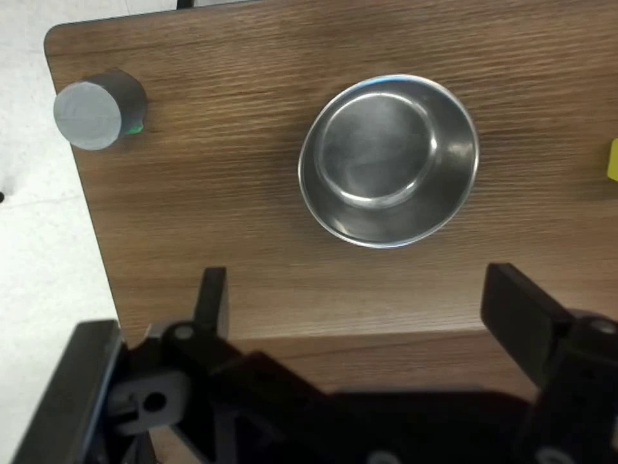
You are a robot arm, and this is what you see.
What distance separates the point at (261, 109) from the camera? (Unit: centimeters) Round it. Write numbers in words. Thirty-five centimetres.
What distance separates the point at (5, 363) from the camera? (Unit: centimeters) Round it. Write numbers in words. One hundred thirty-three centimetres.
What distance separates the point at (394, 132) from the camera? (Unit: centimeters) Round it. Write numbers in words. Thirty-six centimetres.
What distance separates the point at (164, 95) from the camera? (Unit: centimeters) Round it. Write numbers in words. Thirty-four centimetres.
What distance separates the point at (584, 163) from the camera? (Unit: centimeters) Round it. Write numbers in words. Thirty-eight centimetres.
